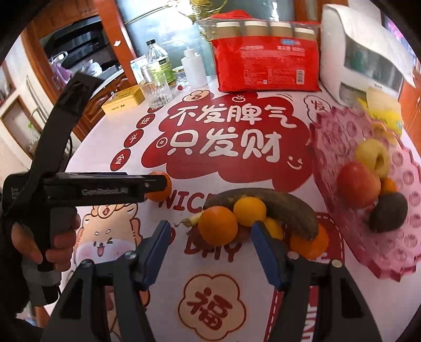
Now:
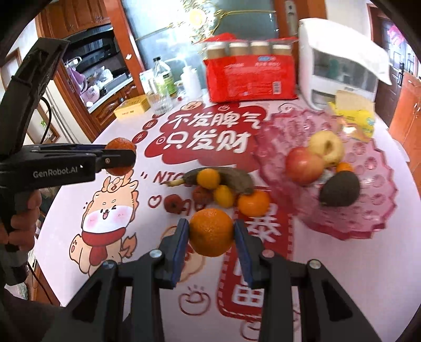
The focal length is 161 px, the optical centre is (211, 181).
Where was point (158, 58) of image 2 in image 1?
[153, 41]
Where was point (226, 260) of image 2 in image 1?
[272, 312]
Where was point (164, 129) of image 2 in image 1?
[165, 127]
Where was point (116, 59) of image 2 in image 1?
[106, 51]
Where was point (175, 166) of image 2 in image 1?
[187, 181]
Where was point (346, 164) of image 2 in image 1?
[389, 179]
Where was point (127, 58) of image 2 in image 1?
[115, 45]
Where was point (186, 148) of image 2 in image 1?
[199, 154]
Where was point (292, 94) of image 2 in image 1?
[315, 85]
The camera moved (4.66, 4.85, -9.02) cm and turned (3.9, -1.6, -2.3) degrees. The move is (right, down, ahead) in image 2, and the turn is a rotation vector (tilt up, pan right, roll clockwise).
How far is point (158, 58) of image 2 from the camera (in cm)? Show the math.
In image 1: (153, 41)
Lens distortion: too large to triangulate
Depth by eye ≈ 46.3 cm
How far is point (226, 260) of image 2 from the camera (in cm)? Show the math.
In image 1: (272, 312)
Lens distortion: too large to triangulate
Depth by eye ≈ 20.5 cm
